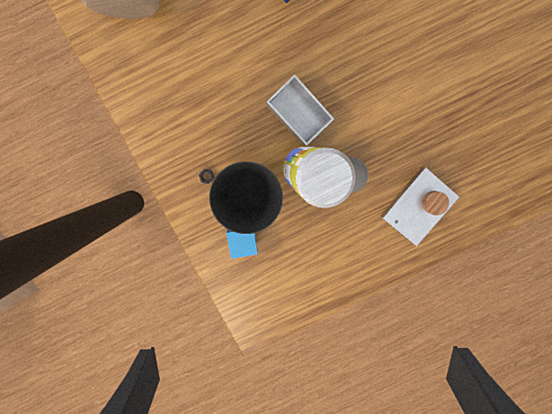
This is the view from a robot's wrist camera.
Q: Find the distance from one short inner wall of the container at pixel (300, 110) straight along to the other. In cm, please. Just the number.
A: 6
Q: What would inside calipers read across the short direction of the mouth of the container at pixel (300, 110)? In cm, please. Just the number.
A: 4
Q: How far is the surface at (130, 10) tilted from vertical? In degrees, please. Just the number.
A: 0
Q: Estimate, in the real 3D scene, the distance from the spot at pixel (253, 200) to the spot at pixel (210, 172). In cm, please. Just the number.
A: 6
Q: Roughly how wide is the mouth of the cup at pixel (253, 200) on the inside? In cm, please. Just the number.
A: 7
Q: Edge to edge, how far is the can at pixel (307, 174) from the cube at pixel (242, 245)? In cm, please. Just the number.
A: 7
